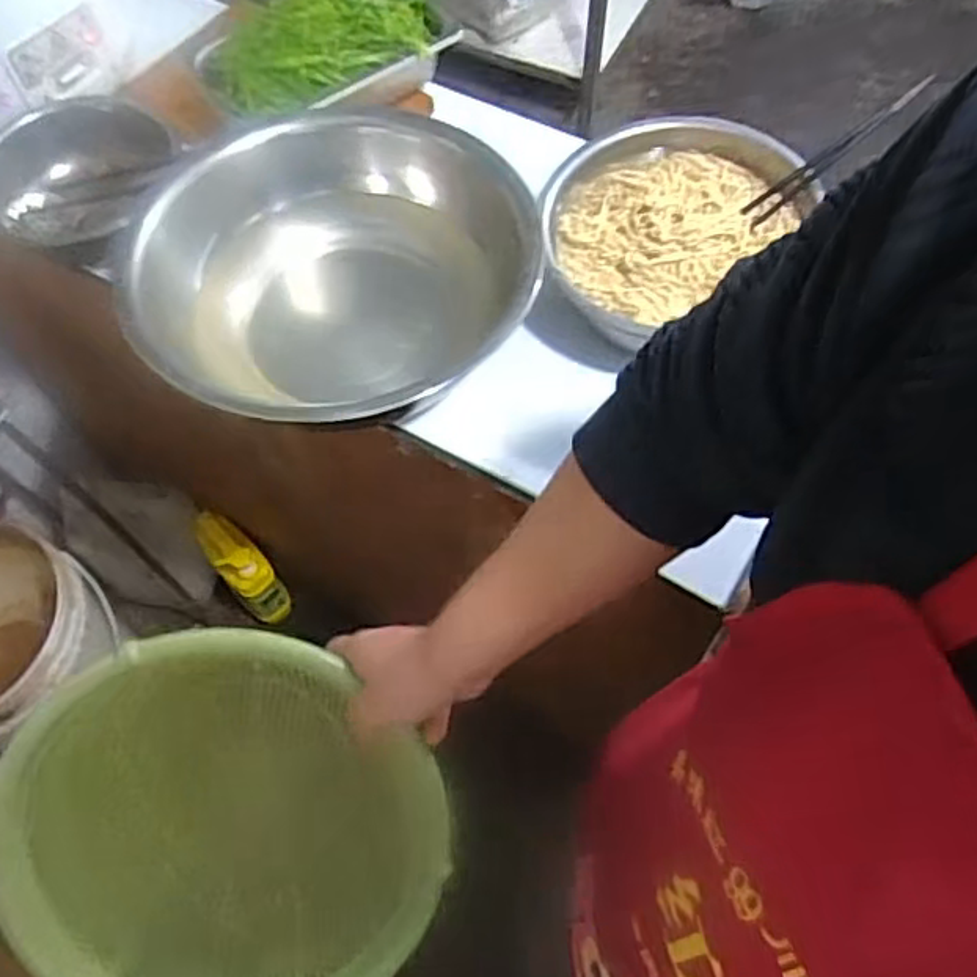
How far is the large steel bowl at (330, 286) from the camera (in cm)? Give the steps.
Opposite edges: (115, 265), (543, 265)
Actual span ≈ 38.3 cm
Span in the image = 543 - 115 = 428 px
Focal length ≈ 900 px
Depth = focal length · actual span / span in the image = 900 · 38.3 / 428 = 80.5 cm
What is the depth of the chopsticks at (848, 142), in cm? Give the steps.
Opposite edges: (747, 214), (934, 75)
Actual span ≈ 20.7 cm
Span in the image = √((934 - 747)² + (214 - 75)²) = 233 px
Depth = focal length · actual span / span in the image = 900 · 20.7 / 233 = 80.0 cm
